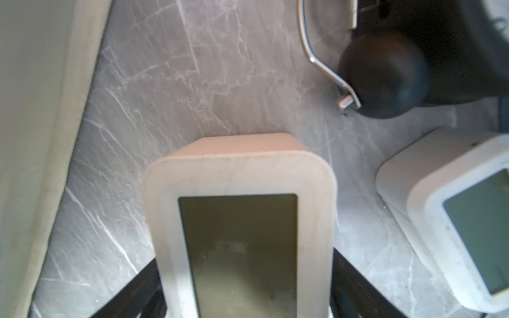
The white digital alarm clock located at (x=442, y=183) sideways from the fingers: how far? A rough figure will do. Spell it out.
Eighty-six millimetres right

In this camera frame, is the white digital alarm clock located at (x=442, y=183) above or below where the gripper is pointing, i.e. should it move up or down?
Up

